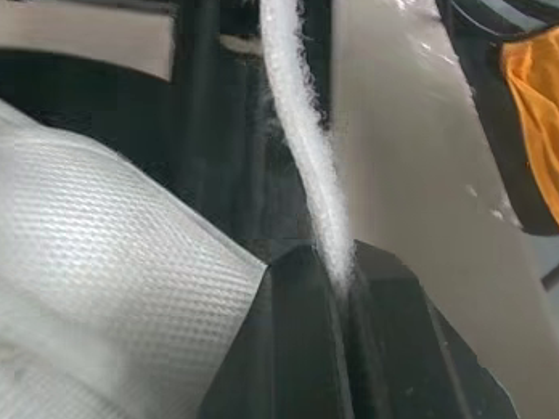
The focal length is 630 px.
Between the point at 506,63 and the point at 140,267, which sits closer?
the point at 140,267

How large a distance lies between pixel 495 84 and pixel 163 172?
0.924m

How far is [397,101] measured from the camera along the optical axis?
0.266m

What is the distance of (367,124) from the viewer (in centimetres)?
24.5

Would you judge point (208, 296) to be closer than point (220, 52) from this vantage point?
Yes

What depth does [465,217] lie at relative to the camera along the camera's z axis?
24.0 centimetres

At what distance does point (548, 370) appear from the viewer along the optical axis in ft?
0.693

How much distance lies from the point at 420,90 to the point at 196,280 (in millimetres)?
212

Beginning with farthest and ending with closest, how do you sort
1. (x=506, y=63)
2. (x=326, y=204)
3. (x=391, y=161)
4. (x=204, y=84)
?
(x=506, y=63)
(x=391, y=161)
(x=204, y=84)
(x=326, y=204)

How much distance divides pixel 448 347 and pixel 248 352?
21mm

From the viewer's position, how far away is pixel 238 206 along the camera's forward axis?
112 millimetres

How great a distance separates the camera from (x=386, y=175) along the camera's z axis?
0.760 ft

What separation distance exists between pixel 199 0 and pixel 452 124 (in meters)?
0.169

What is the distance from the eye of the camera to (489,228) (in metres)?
0.243

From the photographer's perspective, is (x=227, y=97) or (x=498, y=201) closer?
(x=227, y=97)

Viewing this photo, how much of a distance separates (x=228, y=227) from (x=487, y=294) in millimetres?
139

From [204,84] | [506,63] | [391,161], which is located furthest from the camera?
[506,63]

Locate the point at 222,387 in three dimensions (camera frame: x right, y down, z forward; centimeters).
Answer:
(-0.6, 1.7, 6.2)

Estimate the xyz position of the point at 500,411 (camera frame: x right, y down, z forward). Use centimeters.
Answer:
(2.2, 2.0, 6.2)

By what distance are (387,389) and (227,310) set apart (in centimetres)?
3.2

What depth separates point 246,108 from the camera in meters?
0.123

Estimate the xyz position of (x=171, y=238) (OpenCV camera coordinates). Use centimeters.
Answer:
(-1.7, 0.4, 9.7)

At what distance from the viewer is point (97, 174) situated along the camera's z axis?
0.103 metres
